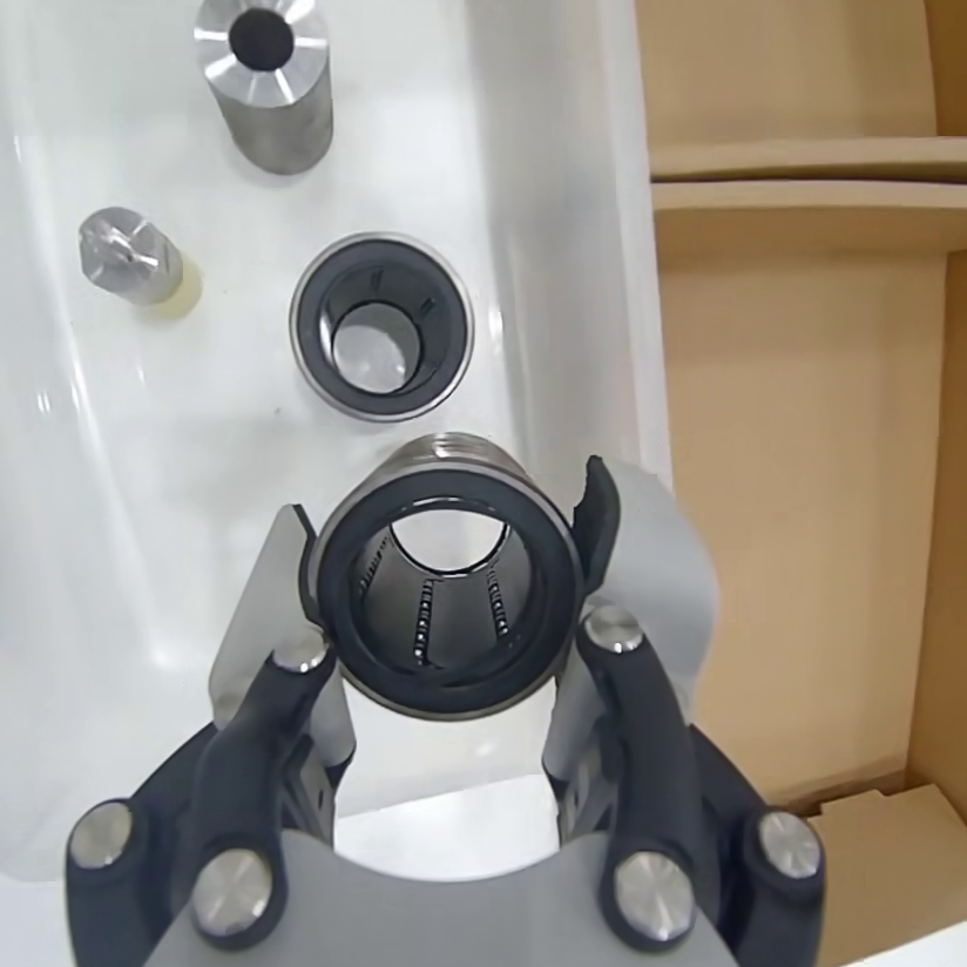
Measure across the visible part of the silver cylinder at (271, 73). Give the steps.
Actual size ≈ 3.5 cm
Endpoints: (205, 77), (329, 71)
Apparent size = √((329 - 205)² + (77 - 71)²) = 124 px
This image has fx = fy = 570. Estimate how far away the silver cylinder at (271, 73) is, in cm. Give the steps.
Depth = focal length · actual size / apparent size = 570 · 3.5 / 124 = 16.1 cm
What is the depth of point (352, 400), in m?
0.162
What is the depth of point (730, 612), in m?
0.275
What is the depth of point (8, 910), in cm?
51.0
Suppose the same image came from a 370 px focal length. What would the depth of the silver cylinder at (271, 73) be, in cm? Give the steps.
Depth = focal length · actual size / apparent size = 370 · 3.5 / 124 = 10.4 cm
